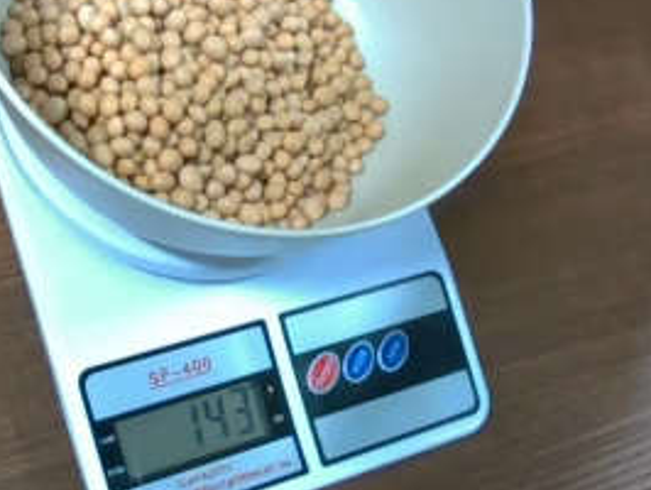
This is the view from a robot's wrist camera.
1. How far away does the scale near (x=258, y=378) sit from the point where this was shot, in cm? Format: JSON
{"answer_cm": 27.4}
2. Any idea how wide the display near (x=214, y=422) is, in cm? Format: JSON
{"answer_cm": 2.0}
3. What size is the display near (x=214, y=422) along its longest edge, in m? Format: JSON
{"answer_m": 0.050}
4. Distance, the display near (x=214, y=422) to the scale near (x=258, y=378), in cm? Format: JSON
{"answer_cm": 2.2}
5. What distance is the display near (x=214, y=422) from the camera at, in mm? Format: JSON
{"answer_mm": 269}
